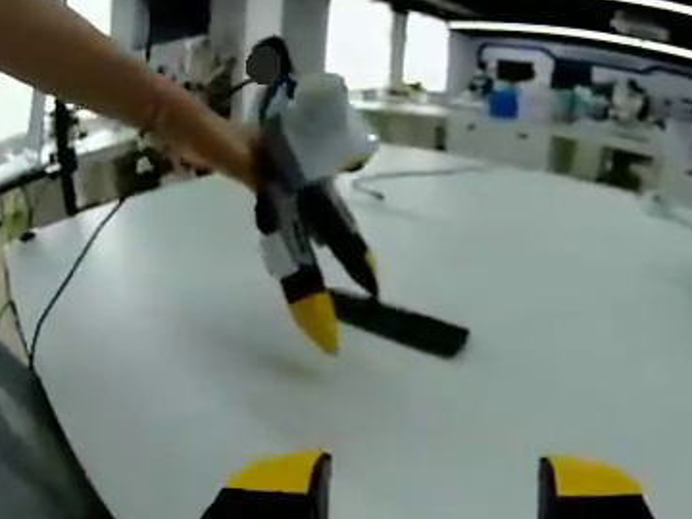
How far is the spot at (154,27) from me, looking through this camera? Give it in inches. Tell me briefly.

The estimated depth of the spot at (154,27) from the camera is 56.7 in.

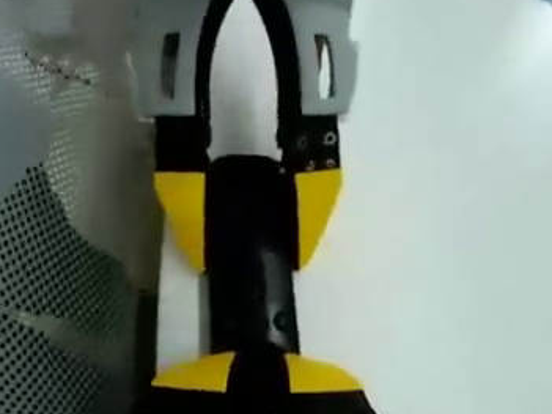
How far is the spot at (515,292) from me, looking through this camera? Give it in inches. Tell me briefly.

The estimated depth of the spot at (515,292) from the camera is 6.8 in.

